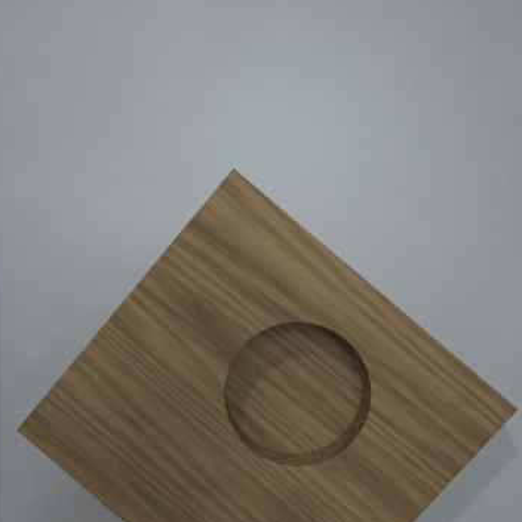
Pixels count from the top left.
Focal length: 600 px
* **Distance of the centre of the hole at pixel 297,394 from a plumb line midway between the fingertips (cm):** 3.3
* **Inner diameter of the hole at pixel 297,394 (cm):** 3.8
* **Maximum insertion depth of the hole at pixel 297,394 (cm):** 1.1
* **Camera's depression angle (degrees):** 88
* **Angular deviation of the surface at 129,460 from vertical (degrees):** 90
